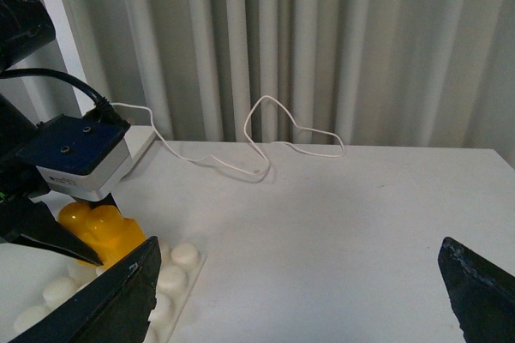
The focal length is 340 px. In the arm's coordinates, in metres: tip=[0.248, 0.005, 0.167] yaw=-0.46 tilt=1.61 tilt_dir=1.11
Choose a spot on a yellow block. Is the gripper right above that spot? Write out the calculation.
Yellow block: at (103, 229)
Going straight down, the gripper lands: below the image
Error right in the image ≈ -0.137 m
Error up in the image ≈ 0.135 m
Image right, in the arm's axes = (cos(yaw), sin(yaw)) = (cos(-0.46), sin(-0.46)) = (0.896, -0.444)
Image up, in the arm's axes = (-sin(yaw), cos(yaw)) = (0.444, 0.896)
Move = error right * image right + error up * image up = -0.137 * (0.896, -0.444) + 0.135 * (0.444, 0.896) = (-0.063, 0.182) m
Goal = tip + move = (0.248, 0.005) + (-0.063, 0.182) = (0.185, 0.187) m
Length of the move = sqrt((-0.063)^2 + 0.182^2) = 0.193 m
Lined up (within 0.02 m)? 0.193 >= 0.02, so no
